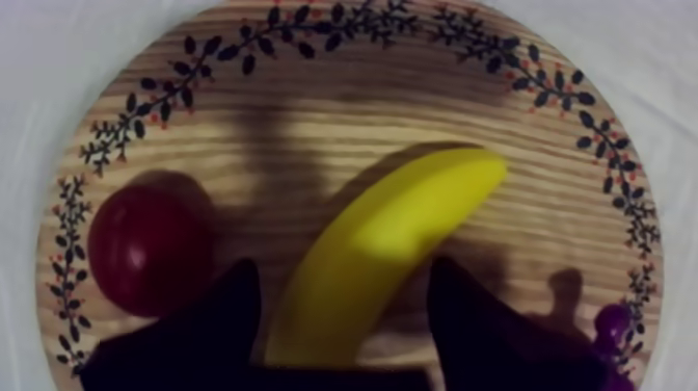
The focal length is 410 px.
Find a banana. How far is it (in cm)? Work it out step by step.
Pixel: (384, 234)
Opposite edges: (336, 219), (406, 277)
Span in pixels = √((406 − 336)² + (277 − 219)²) = 91 px
True span ≈ 2.9 cm
Distance = focal length × true span ÷ span in pixels = 410 × 2.9 ÷ 91 = 13.1 cm
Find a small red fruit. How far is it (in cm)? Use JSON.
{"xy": [145, 250], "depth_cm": 11.4}
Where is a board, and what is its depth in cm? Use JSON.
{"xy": [311, 113], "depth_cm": 14.9}
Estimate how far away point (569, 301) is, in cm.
16.1
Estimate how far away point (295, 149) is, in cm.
15.1
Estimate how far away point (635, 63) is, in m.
0.161
